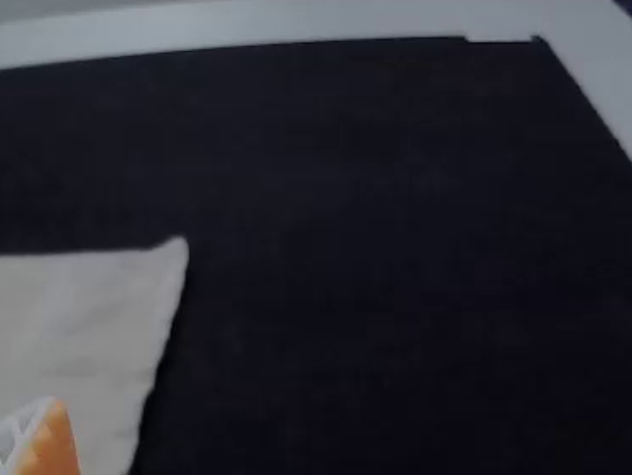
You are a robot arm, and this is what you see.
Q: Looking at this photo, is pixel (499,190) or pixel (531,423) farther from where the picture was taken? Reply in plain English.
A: Farther: pixel (499,190)
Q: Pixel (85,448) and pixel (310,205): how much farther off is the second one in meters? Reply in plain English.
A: That's about 0.203m.
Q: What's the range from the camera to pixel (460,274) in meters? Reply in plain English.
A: It's about 0.507m away.
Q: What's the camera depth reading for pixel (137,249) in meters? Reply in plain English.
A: 0.550m from the camera.
